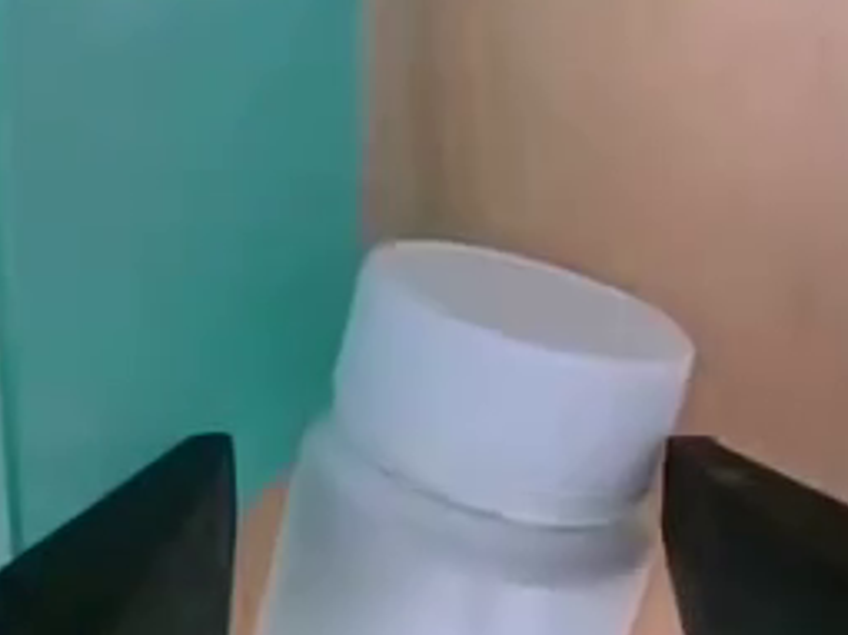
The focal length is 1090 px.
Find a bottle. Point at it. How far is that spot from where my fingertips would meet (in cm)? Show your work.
Where the fingertips would meet: pixel (468, 476), depth ≈ 10.9 cm
Bottle: pixel (457, 583), depth ≈ 10.0 cm
Forward = object depth - fingertip depth = 10.0 - 10.9 = -0.9 cm
Right of the fingertips ≈ -0.2 cm
Down from the fingertips ≈ 0.8 cm
Distance = √(forward² + right² + down²) = √((-0.9)² + (-0.2)² + 0.8²) = 1.2 cm
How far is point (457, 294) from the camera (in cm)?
10.8
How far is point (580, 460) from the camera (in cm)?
10.1
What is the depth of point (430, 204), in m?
0.139
